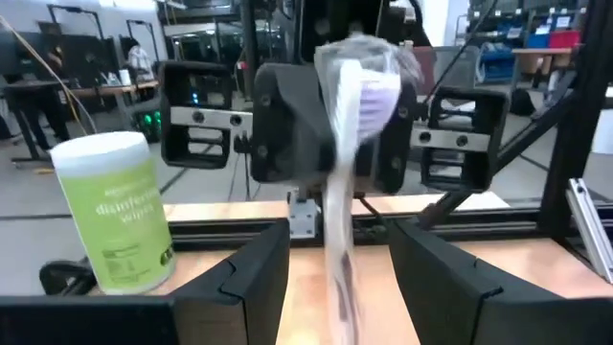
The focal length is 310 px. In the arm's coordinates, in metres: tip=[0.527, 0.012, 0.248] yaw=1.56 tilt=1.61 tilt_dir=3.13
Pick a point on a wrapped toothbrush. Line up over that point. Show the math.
Wrapped toothbrush: pixel (337, 206)
Going straight down, the gripper lands at: (337, 229)
Offset right in the picture ~ 0.000 m
Offset up in the picture ~ -0.002 m
Picture right, in the arm's axes = (cos(yaw), sin(yaw)) = (cos(1.56), sin(1.56)) = (0.011, 1.000)
Picture up, in the arm's axes = (-sin(yaw), cos(yaw)) = (-1.000, 0.011)
Move = offset right * picture right + offset up * picture up = 0.000 * (0.011, 1.000) + (-0.002) * (-1.000, 0.011) = (0.002, 0.000) m
New position = tip + move = (0.527, 0.012) + (0.002, 0.000) = (0.529, 0.012) m
Length of the move = sqrt(0.002**2 + 0.000**2) = 0.002 m
Lined up before the move (within 0.02 m)? 0.002 < 0.02, so yes
